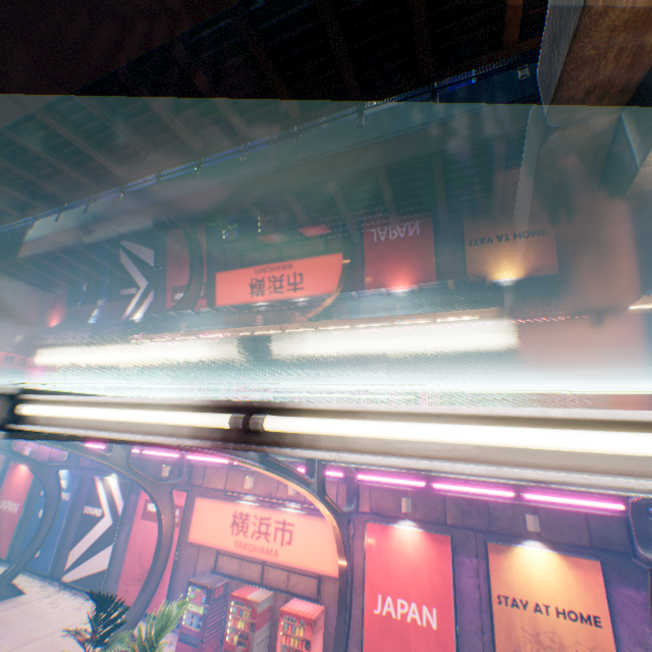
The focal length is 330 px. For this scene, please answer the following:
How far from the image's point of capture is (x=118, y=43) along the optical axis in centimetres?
639

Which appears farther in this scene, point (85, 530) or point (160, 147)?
point (85, 530)

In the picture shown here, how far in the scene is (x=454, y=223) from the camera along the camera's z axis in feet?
41.5

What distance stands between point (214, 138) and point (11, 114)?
4.88 metres

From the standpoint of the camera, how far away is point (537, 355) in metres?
18.1

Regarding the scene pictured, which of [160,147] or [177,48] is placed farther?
[160,147]

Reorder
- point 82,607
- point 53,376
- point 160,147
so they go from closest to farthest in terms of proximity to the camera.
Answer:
1. point 160,147
2. point 82,607
3. point 53,376

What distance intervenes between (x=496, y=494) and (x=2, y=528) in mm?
24104

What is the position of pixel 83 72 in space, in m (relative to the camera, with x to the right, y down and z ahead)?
(-5.20, -5.42, 6.98)

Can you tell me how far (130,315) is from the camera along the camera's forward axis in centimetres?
2150

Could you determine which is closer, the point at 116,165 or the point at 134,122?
the point at 134,122

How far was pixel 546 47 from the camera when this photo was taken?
6.63 meters

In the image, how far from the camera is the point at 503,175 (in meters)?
10.8

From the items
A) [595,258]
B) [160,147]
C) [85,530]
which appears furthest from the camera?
[85,530]

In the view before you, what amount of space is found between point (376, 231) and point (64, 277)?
19.8 meters

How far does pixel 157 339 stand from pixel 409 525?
23368mm

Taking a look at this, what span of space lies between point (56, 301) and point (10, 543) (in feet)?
46.1

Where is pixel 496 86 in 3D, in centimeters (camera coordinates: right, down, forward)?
(514, -723, 983)

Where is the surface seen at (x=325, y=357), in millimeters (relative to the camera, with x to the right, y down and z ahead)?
(-59, 3628, 38062)

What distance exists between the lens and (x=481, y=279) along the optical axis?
1691 centimetres

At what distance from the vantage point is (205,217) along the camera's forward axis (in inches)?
554

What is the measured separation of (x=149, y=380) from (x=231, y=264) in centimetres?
1973

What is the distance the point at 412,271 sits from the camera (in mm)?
13594
